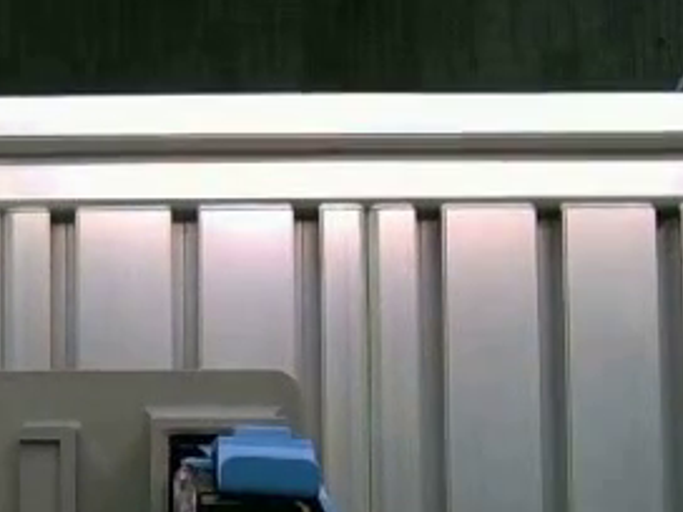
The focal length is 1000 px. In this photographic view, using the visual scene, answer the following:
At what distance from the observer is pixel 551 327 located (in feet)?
1.14

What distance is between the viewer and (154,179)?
326 millimetres

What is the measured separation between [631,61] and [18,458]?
1.11m

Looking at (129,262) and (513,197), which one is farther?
(513,197)

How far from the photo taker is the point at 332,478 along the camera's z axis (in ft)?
1.05

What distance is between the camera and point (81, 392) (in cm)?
30.3

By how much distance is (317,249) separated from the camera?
0.33 metres

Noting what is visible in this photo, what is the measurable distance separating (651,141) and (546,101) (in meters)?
0.04

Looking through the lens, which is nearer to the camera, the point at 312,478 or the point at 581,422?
the point at 312,478

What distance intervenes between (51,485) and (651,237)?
0.21m

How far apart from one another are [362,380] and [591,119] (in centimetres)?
11.6

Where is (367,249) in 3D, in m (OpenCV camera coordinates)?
(0.008, -0.001, 0.338)

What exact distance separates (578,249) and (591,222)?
0.034ft

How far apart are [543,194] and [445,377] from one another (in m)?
0.07

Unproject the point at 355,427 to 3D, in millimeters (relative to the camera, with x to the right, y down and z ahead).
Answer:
(4, 56, 325)

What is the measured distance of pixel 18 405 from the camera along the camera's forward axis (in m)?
0.30

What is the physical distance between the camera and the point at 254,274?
12.90 inches

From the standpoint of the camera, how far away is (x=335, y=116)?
338 millimetres

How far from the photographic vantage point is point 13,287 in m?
0.31

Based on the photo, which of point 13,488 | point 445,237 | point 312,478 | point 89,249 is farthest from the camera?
point 445,237

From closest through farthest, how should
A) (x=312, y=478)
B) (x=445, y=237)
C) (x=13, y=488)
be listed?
(x=312, y=478) < (x=13, y=488) < (x=445, y=237)

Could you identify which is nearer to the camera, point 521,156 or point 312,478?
point 312,478

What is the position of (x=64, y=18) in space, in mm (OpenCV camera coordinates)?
(-326, -278, 1167)
